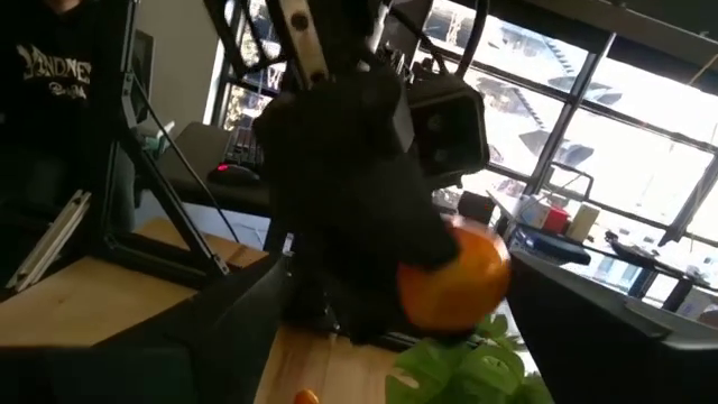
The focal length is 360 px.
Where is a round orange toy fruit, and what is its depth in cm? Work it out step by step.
Location: (450, 295)
Opposite edges: (409, 319), (502, 240)
Span in pixels = sqrt((502 - 409)^2 + (319 - 240)^2) = 122 px
Physical span: about 3.4 cm
Depth = focal length * physical span / span in pixels = 360 * 3.4 / 122 = 10.0 cm
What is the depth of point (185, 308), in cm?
6.9
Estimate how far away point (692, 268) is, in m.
2.25
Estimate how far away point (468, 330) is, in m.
0.10
